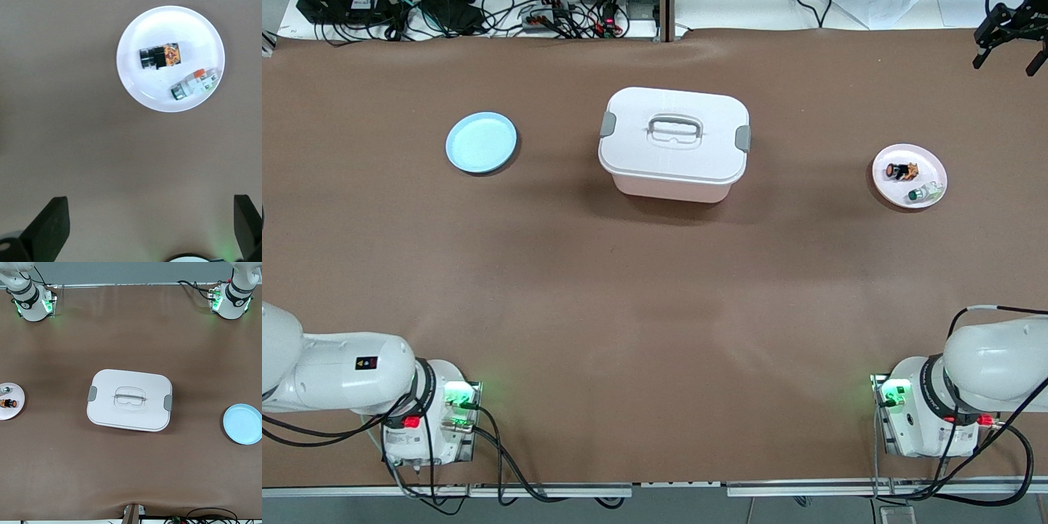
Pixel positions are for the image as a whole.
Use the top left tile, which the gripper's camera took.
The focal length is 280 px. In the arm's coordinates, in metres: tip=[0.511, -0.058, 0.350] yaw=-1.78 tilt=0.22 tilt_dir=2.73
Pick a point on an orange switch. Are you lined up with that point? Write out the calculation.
Orange switch: at (199, 74)
Where the gripper would land: (169, 67)
Error right in the picture ≈ 0.052 m
Error up in the picture ≈ -0.010 m
Picture right, in the arm's axes = (cos(yaw), sin(yaw)) = (cos(-1.78), sin(-1.78)) = (-0.208, -0.978)
Picture up, in the arm's axes = (-sin(yaw), cos(yaw)) = (0.978, -0.208)
Move = error right × picture right + error up × picture up = 0.052 × (-0.208, -0.978) + (-0.010) × (0.978, -0.208) = (-0.021, -0.049) m
Target = tip + move = (0.511, -0.058) + (-0.021, -0.049) = (0.490, -0.107) m
Length of the move = √((-0.021)² + (-0.049)²) = 0.053 m
Lined up (within 0.02 m)? 0.053 ≥ 0.02, so no
